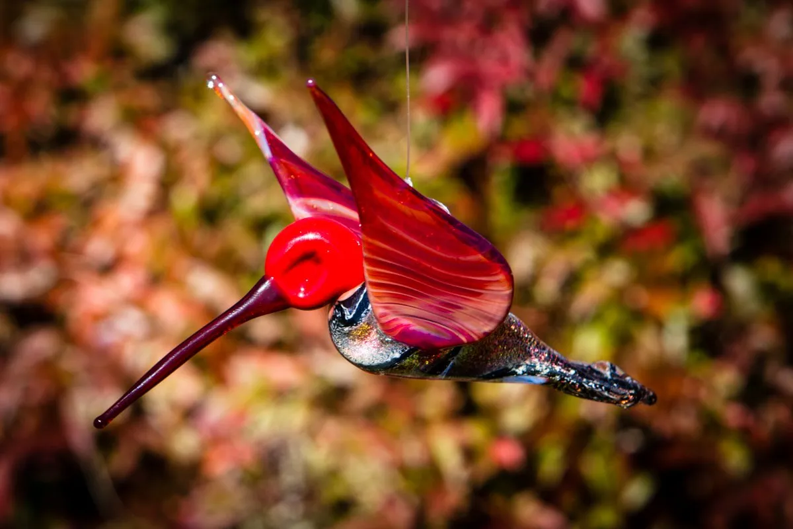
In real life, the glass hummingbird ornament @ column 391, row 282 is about 115 mm long.
